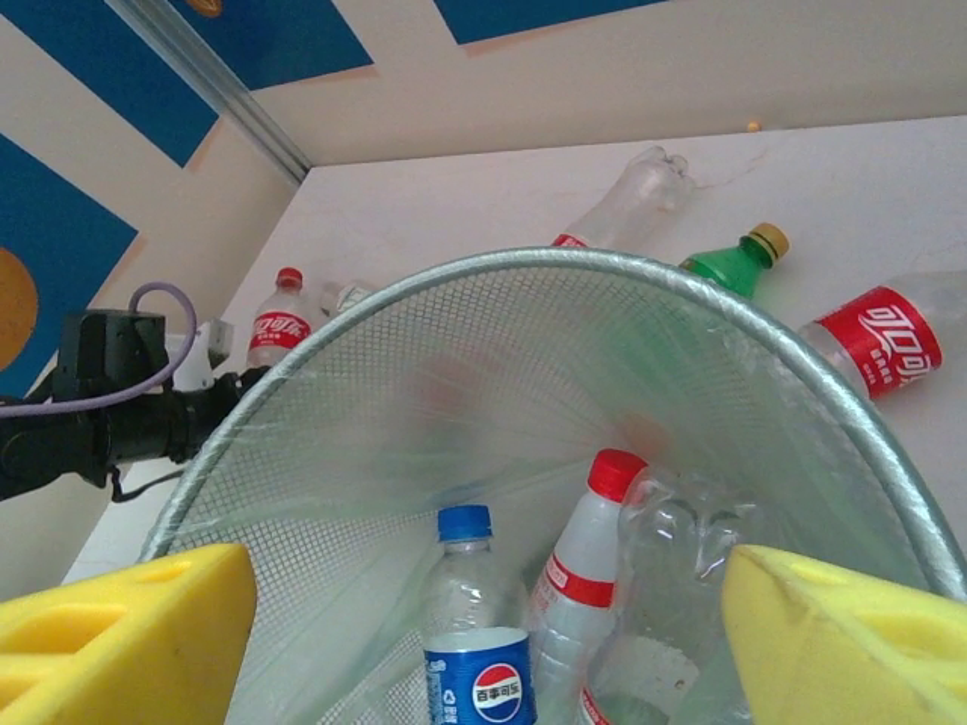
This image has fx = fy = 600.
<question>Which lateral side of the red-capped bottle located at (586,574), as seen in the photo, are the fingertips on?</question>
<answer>left</answer>
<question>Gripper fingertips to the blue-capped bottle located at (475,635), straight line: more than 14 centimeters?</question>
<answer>Yes.</answer>
